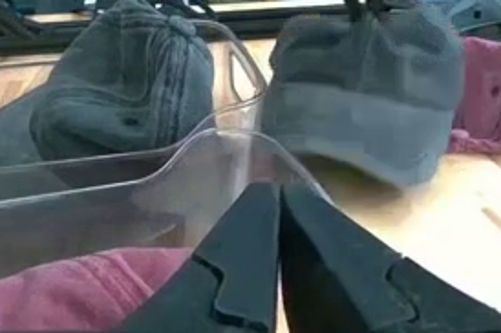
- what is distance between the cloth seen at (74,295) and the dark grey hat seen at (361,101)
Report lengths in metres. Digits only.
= 0.261
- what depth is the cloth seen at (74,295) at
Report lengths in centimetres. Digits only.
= 25.1
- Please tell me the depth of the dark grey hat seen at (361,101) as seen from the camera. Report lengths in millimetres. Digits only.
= 437
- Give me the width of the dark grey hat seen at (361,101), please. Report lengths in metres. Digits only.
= 0.145
